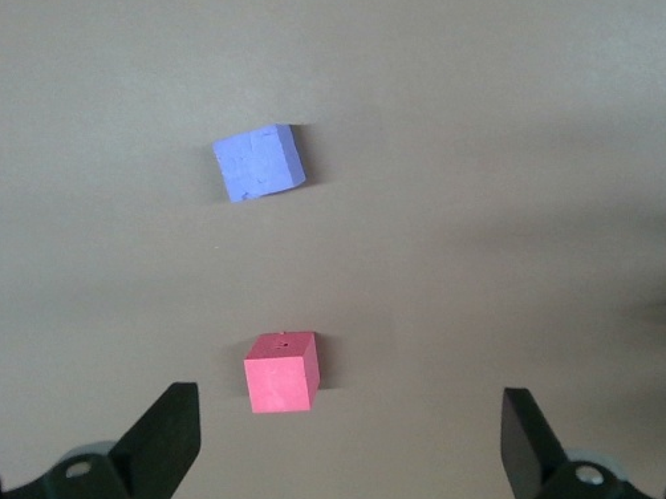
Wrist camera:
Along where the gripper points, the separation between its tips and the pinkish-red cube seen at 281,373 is 33.2 cm.
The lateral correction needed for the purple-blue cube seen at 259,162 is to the left.
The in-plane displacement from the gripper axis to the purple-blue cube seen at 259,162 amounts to 10.3 cm to the left and 8.9 cm up.
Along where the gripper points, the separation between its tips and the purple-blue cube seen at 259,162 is 31.0 cm.
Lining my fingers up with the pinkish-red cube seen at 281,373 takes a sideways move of 9.0 cm to the left.
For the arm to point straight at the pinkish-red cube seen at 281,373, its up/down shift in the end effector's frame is 11.6 cm down.
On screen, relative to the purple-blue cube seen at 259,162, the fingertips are lower.
